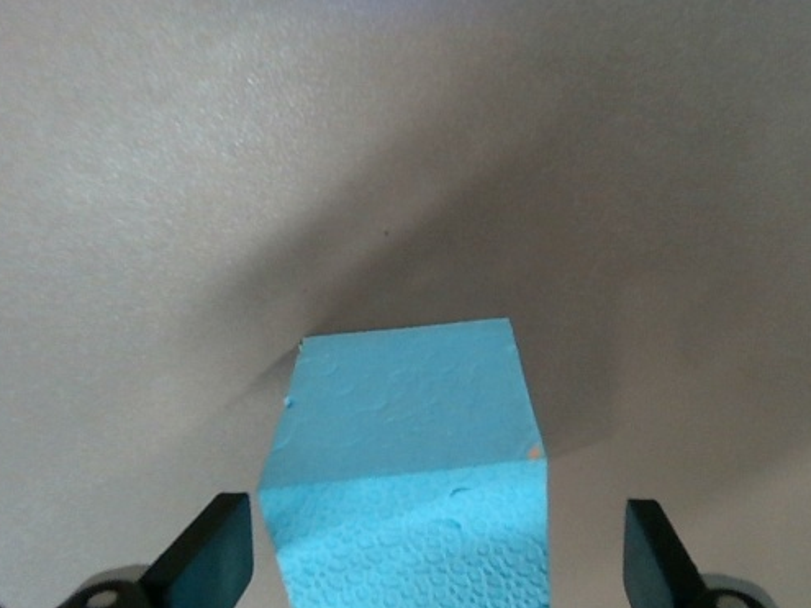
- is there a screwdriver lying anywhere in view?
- no, there's no screwdriver in view.
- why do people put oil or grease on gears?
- it cuts down friction and wear so the gears run smoothly and last longer.
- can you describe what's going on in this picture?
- a light blue block with a bumpy, textured front face sits on a plain greyish surface. two dark gripper fingers poke in from the bottom corners, one on each side of it. soft shadows stretch across the surface behind the block.
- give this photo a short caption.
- blue block between dark gripper fingers
- How does the arm need to move the fingertips, in the gripper frame, to reach the loose light blue cube located at x=410, y=507? A rough figure will do. Answer in a sentence.
- Getting the fingertips onto the loose light blue cube located at x=410, y=507 requires moving 0 cm to the left, 2 cm up and 3 cm back.
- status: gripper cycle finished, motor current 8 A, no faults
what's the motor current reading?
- 8 A
